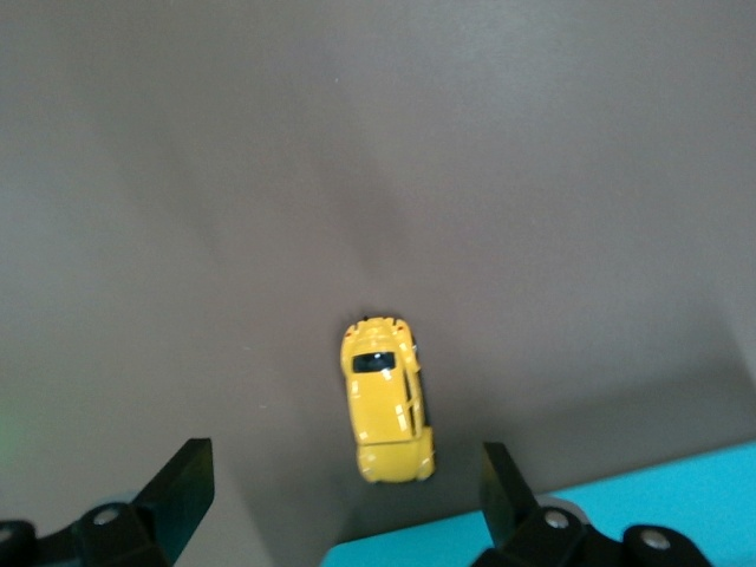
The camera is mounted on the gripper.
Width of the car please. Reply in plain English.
It measures about 4.4 centimetres.
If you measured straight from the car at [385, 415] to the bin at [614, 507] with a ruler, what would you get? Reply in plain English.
My estimate is 13.4 centimetres.
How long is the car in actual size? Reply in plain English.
Around 10.2 centimetres, longest side.
